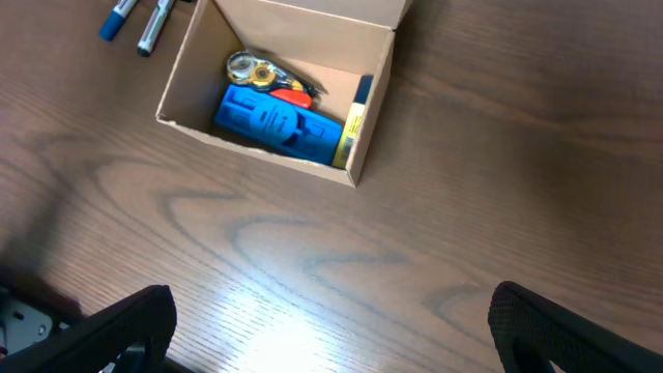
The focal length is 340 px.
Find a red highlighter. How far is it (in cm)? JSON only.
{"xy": [297, 97], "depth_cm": 37.8}
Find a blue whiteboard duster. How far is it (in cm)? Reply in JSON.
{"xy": [284, 125], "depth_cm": 37.0}
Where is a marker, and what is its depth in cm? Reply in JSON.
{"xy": [114, 22], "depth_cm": 43.9}
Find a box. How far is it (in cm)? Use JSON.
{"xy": [327, 37], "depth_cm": 34.1}
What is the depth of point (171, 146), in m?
0.416
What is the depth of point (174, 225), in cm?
40.1
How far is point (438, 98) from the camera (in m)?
0.382
